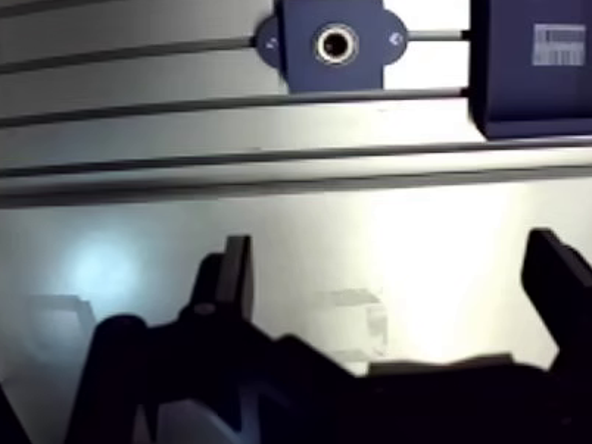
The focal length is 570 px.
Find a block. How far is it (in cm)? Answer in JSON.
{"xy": [304, 66], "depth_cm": 42.3}
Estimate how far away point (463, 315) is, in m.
0.554
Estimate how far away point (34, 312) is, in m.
0.544
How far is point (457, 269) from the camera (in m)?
0.527
